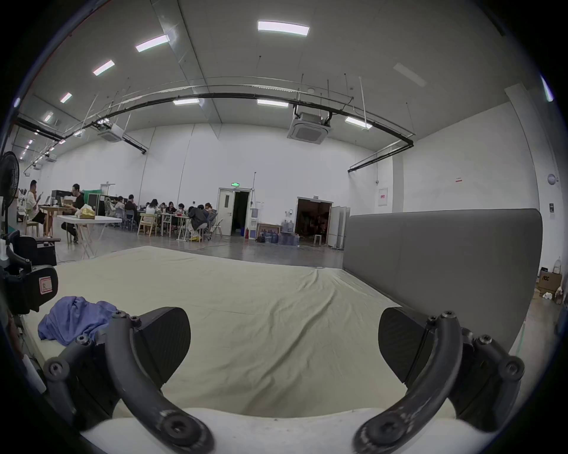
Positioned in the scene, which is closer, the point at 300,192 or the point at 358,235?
the point at 358,235

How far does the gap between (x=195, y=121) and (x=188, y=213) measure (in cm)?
524.2

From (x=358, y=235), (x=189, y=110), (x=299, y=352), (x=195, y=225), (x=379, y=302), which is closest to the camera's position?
(x=299, y=352)

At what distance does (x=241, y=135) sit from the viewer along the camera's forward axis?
6.857 metres

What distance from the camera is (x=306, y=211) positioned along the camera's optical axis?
7739 millimetres

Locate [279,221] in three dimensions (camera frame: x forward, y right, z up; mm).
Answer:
(7237, -194, 241)

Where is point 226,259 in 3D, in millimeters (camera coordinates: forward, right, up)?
(1368, -494, -281)

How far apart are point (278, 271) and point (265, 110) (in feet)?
22.349

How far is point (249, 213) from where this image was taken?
698.4 centimetres

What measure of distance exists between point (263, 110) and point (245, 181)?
3.146 m

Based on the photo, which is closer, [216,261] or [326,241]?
[216,261]

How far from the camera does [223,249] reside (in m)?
4.361

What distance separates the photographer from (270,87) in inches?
122.44

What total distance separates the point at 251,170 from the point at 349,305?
23.390 feet

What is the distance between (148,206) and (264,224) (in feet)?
14.292

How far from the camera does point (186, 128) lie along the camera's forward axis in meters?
6.445

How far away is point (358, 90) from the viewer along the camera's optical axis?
3824 mm

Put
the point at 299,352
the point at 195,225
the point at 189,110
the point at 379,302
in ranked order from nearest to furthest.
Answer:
the point at 299,352 → the point at 379,302 → the point at 195,225 → the point at 189,110

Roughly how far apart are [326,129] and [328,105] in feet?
6.706

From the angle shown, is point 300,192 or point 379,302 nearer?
point 379,302

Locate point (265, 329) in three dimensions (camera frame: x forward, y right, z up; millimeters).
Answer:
(510, -63, -355)

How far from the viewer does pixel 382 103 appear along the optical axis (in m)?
4.019

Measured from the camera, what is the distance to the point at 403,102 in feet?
11.799
